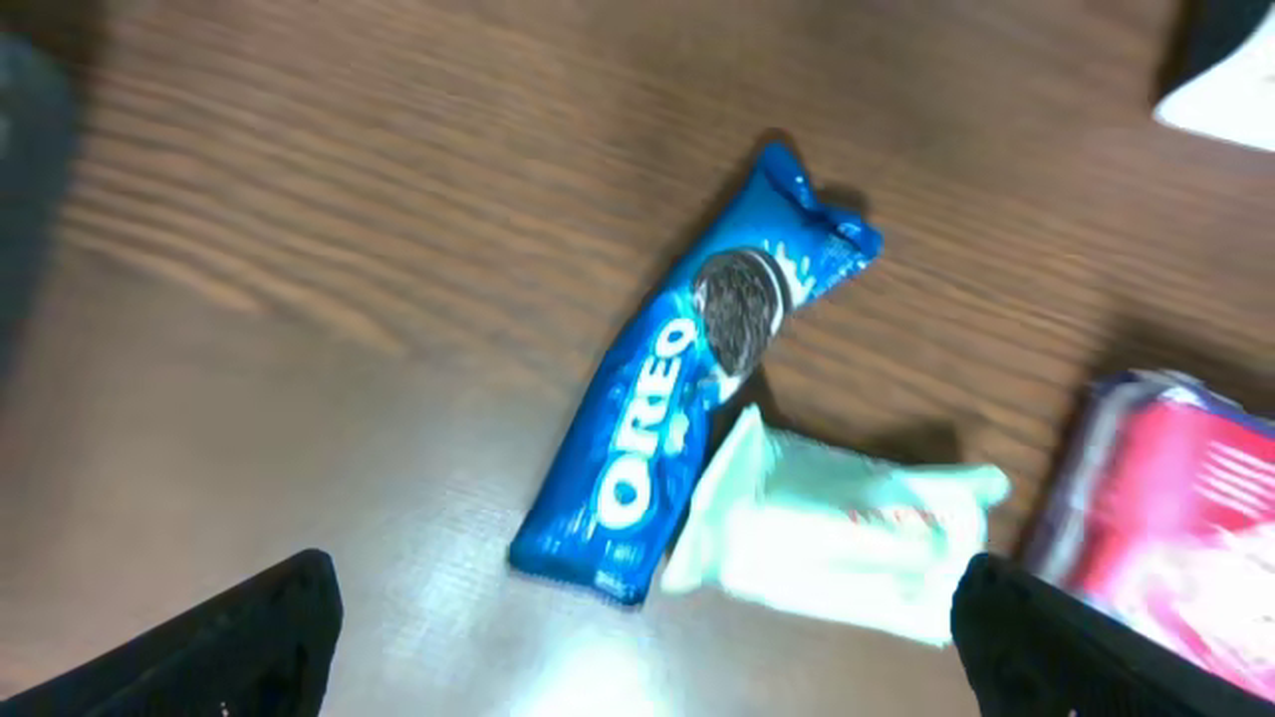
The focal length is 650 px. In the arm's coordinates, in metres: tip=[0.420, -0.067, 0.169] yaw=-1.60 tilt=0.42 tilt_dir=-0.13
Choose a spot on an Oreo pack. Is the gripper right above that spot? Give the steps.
Oreo pack: pixel (678, 389)
Going straight down, the gripper lands at: (623, 432)
Offset right in the picture ~ 0.020 m
Offset up in the picture ~ 0.018 m
Picture right, in the arm's axes = (cos(yaw), sin(yaw)) = (cos(-1.60), sin(-1.60)) = (-0.029, -1.000)
Picture up, in the arm's axes = (-sin(yaw), cos(yaw)) = (1.000, -0.029)
Move = offset right * picture right + offset up * picture up = 0.020 * (-0.029, -1.000) + 0.018 * (1.000, -0.029) = (0.017, -0.021) m
New position = tip + move = (0.420, -0.067) + (0.017, -0.021) = (0.437, -0.088) m
Distance to move = sqrt(0.017**2 + (-0.021)**2) = 0.027 m
Lined up (within 0.02 m)? 0.027 >= 0.02, so no
